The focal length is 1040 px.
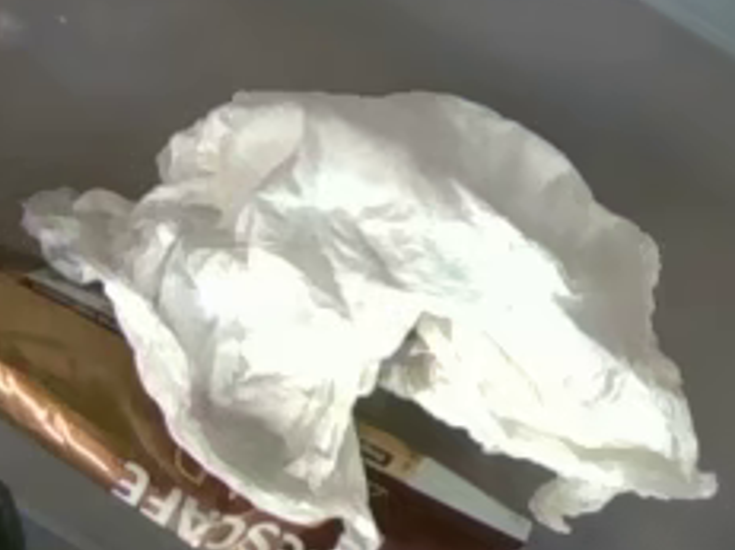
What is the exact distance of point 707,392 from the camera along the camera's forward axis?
0.733ft

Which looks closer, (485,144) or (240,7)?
(485,144)

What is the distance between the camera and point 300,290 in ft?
0.584

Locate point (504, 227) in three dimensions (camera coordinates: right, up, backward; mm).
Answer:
(23, 8, -172)

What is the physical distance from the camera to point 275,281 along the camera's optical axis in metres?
0.180

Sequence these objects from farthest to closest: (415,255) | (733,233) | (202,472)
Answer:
(733,233)
(202,472)
(415,255)

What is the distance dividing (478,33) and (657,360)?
0.093m

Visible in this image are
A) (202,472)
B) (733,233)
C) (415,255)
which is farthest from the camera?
(733,233)

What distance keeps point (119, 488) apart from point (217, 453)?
2.1 cm

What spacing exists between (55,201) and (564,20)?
118 millimetres

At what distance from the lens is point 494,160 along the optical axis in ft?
0.596

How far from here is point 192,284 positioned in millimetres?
195

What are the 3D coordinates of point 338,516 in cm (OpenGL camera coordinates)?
(-0.4, -4.2, -19.0)

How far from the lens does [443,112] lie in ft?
0.601

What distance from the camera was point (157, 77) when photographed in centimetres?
23.7

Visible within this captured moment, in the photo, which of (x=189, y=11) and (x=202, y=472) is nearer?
(x=202, y=472)

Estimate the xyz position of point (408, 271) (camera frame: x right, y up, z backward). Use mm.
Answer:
(7, 1, -174)

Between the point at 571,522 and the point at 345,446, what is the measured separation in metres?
0.062

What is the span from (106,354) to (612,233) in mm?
97

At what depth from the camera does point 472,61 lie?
23.3 cm

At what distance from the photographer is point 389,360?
0.647ft
